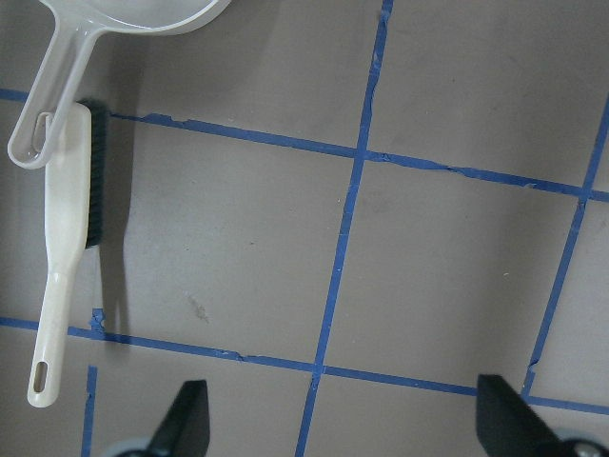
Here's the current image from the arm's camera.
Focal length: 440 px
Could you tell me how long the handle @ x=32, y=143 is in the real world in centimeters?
12.8 cm
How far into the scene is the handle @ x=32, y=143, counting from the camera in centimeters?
36.5 cm
